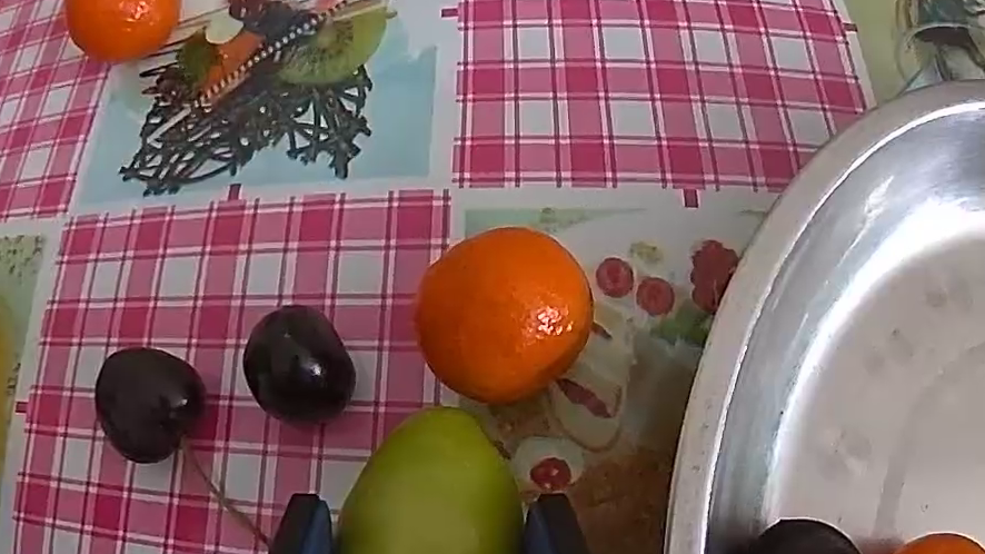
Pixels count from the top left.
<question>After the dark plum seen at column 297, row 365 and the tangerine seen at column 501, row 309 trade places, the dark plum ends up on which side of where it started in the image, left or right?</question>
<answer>right</answer>
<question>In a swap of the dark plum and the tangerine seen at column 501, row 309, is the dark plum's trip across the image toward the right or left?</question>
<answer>right</answer>
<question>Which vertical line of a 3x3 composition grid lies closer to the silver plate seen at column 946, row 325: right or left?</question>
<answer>right</answer>
